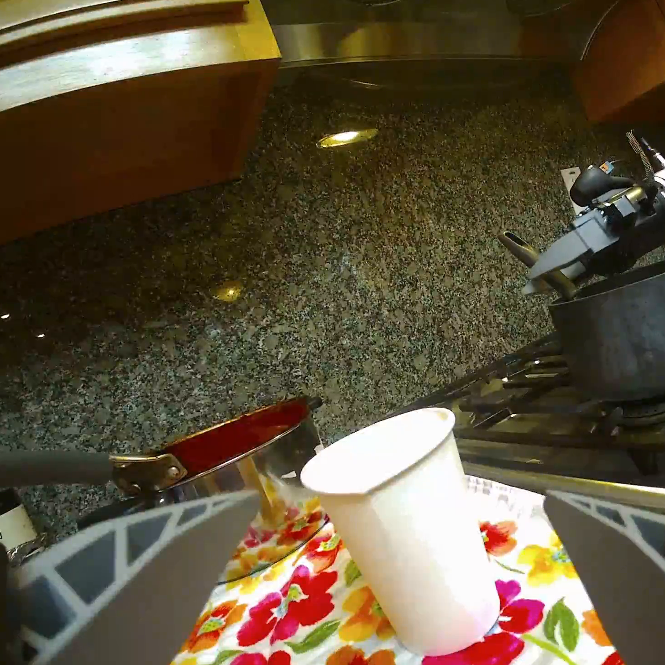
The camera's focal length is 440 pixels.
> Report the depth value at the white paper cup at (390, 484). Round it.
around 18 cm
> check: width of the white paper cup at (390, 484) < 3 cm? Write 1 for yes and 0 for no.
0
